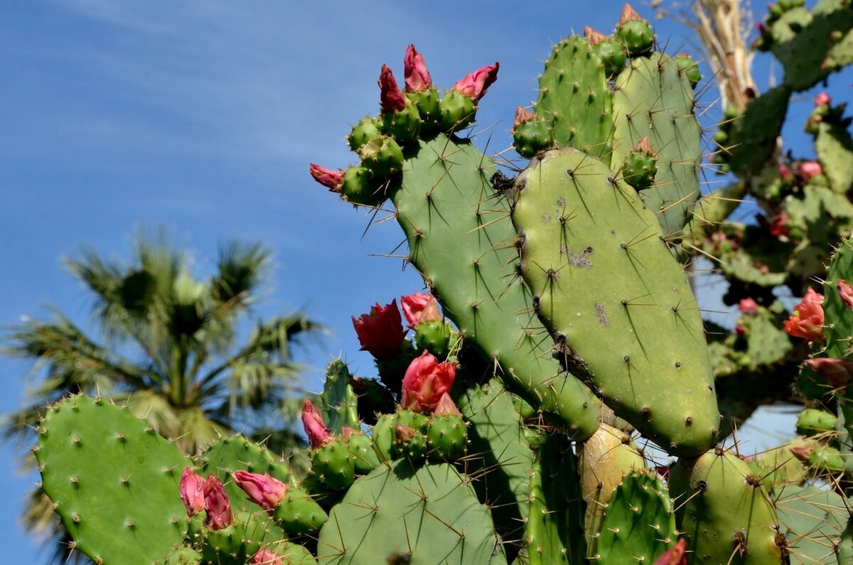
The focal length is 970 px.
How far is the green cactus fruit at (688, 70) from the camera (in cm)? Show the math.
Opposite edges: (677, 55), (696, 85)
Actual span ≈ 10.4 cm
Apparent span = sqrt((696 - 677)^2 + (85 - 55)^2) = 36 px
Depth = focal length * actual span / apparent span = 970 * 10.4 / 36 = 280.2 cm
